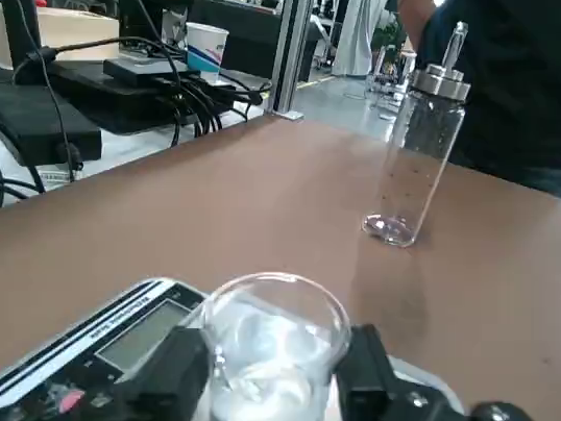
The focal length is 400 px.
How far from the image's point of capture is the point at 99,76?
23.17 inches

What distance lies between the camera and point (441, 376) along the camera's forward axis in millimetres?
257

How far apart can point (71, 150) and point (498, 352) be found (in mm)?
440

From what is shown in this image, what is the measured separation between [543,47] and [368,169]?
13.47 inches

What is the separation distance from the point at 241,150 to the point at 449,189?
31.1cm

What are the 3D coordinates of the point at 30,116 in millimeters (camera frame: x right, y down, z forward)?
(-280, -106, 464)

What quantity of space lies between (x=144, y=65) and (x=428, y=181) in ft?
1.490

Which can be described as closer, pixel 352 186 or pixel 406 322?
pixel 406 322

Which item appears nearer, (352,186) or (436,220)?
(436,220)

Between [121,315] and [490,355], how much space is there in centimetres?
25.2

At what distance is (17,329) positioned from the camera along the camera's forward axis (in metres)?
0.233

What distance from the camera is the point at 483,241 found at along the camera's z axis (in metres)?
0.452

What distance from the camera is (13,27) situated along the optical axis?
61.0cm

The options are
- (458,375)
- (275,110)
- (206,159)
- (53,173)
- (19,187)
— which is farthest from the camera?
(275,110)

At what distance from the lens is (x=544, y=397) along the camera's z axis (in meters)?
0.255

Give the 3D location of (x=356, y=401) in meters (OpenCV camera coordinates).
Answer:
(0.021, 0.052, 0.108)

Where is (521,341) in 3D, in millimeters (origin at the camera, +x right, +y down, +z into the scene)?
(189, 103, 304)

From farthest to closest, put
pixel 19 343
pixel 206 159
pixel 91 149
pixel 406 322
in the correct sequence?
pixel 206 159 → pixel 91 149 → pixel 406 322 → pixel 19 343

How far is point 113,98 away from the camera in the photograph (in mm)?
547

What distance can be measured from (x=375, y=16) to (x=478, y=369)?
6941mm

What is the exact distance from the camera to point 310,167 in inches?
22.04

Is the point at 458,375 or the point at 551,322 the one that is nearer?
the point at 458,375

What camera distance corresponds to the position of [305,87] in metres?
5.752
